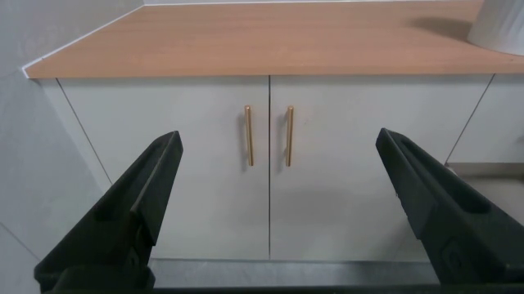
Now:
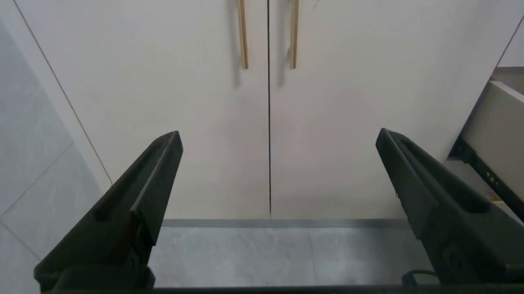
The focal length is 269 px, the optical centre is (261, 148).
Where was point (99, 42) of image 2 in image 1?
[137, 143]
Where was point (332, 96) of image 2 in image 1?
[319, 178]
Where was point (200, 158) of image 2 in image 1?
[212, 216]
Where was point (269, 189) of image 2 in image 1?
[269, 237]
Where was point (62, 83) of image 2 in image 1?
[105, 167]
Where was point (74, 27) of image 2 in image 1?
[118, 133]
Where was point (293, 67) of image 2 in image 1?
[288, 165]
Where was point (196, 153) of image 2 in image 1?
[209, 213]
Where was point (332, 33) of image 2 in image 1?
[319, 141]
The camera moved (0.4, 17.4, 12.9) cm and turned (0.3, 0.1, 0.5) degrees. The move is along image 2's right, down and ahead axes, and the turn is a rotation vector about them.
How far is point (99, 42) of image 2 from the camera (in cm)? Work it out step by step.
In image 1: (137, 143)
Lens distortion: small
Without the rotation = (137, 143) rotated by (-0.3, -0.1, -0.5) degrees = (136, 145)
Parallax in y = 145 - 42 = 103 px
Pixels from centre = 145 - 148 = -3 px
Depth = (focal length · move down - pixels from centre · move ahead) / parallax = (269 · 17.4 - (-3) · 12.9) / 103 = (4680.6 - (-38.7)) / 103 = 4719.3 / 103 = 45.8 cm
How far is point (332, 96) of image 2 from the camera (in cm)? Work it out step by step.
In image 1: (319, 178)
Lens distortion: small
Without the rotation = (319, 178) rotated by (-0.3, -0.1, -0.5) degrees = (319, 179)
Parallax in y = 179 - 96 = 83 px
Pixels from centre = 179 - 148 = 31 px
Depth = (focal length · move down - pixels from centre · move ahead) / parallax = (269 · 17.4 - 31 · 12.9) / 83 = (4680.6 - 399.9) / 83 = 4280.7 / 83 = 51.6 cm
